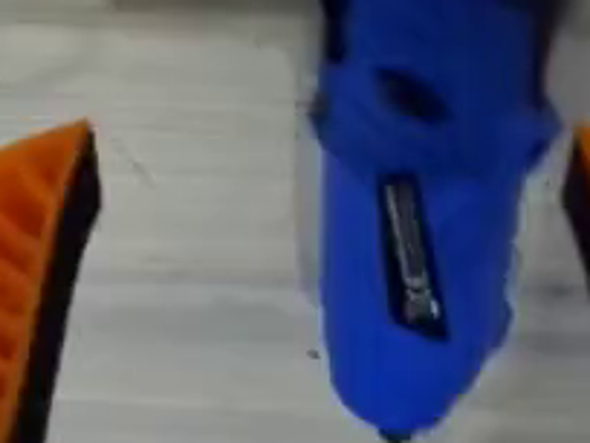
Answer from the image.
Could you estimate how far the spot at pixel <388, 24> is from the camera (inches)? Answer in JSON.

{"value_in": 8.5}

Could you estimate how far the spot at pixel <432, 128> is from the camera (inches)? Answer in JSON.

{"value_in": 9.0}

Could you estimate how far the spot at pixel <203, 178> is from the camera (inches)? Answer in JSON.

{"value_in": 11.6}

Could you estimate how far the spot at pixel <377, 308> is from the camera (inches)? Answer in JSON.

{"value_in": 10.2}

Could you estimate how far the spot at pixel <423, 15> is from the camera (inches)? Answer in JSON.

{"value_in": 8.4}

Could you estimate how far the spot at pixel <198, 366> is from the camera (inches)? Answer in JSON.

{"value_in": 13.5}

